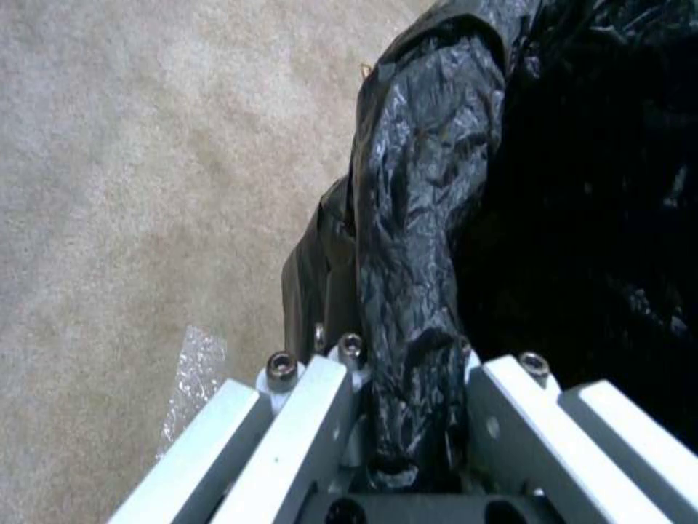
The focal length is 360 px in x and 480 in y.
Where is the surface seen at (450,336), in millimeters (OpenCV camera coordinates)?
(26, 15, 91)

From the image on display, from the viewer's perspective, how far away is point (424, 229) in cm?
9.9

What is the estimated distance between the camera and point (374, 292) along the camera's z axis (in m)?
0.098

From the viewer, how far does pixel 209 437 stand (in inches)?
2.79

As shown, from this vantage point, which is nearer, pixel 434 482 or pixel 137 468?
pixel 434 482

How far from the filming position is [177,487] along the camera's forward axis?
62mm

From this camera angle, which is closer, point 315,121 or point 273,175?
point 273,175

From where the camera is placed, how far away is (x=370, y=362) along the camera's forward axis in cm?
9.4

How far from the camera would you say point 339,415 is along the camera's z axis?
8.4 cm

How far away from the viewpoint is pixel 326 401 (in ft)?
0.258

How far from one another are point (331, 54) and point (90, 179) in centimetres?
49.2

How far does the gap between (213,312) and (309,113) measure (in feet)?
1.100

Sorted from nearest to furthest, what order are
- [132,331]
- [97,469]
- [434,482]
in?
1. [434,482]
2. [97,469]
3. [132,331]

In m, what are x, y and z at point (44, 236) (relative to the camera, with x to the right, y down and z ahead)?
(-0.303, -0.018, 0.351)

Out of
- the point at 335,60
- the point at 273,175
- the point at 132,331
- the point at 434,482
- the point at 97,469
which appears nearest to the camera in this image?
the point at 434,482

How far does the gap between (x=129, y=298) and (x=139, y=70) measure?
247 mm

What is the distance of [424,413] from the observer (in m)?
0.088

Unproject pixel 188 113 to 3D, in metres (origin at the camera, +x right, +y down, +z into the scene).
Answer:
(-0.223, -0.154, 0.493)

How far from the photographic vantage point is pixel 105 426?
1.077ft

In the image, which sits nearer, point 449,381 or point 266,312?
point 449,381

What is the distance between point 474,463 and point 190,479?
6.8 centimetres

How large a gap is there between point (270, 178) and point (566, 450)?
0.510m

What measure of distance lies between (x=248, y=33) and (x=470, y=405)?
25.71 inches
